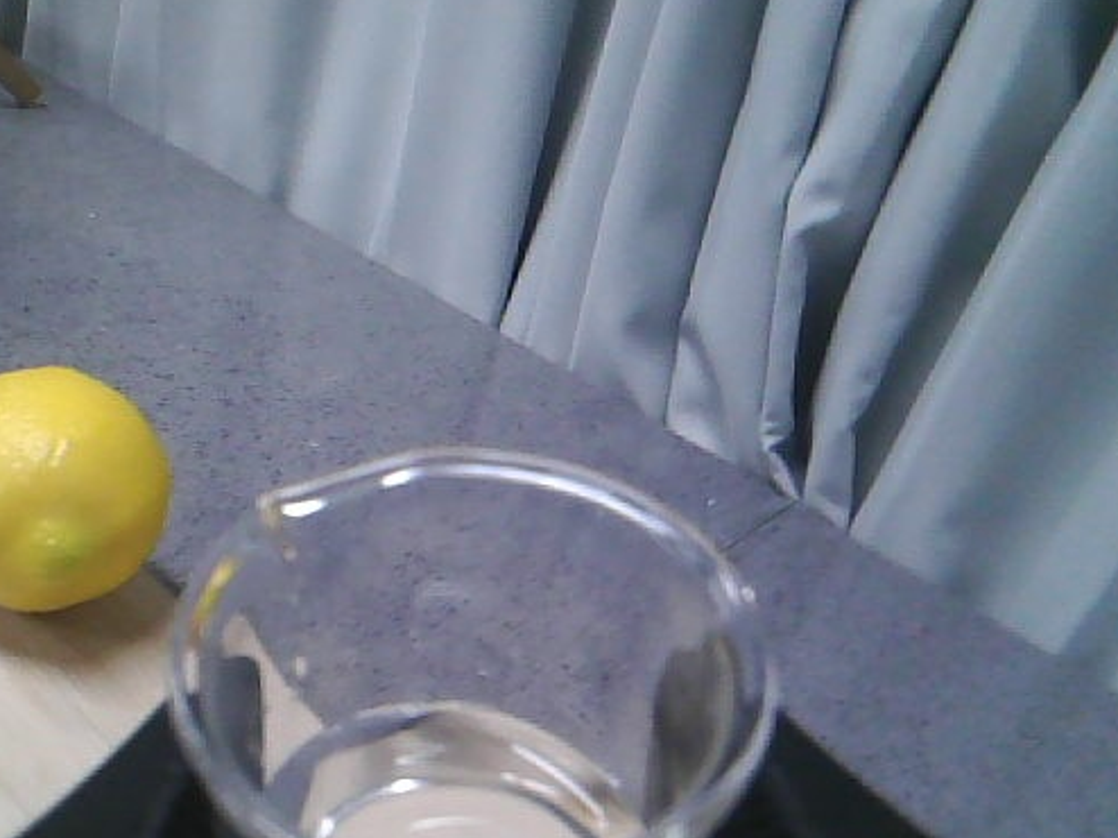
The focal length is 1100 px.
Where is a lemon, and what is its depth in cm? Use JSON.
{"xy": [44, 479], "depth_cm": 28.6}
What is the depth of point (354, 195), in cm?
71.5
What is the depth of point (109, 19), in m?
0.795
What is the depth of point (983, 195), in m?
0.474
